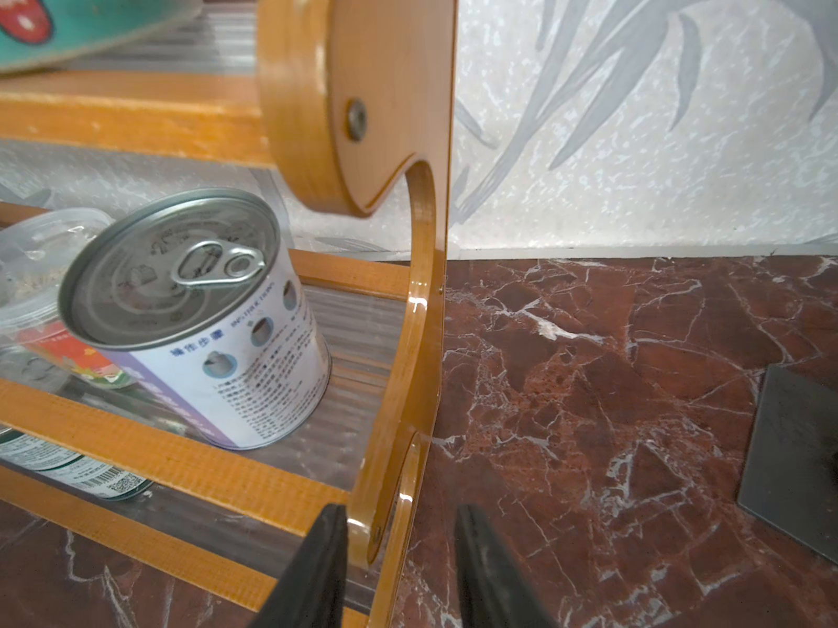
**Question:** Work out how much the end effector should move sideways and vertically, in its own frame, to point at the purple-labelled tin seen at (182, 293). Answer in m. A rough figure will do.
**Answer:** left 0.08 m, then up 0.04 m

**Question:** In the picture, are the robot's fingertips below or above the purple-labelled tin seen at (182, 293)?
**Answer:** below

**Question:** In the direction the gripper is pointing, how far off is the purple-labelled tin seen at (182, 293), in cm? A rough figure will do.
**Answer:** approx. 5 cm

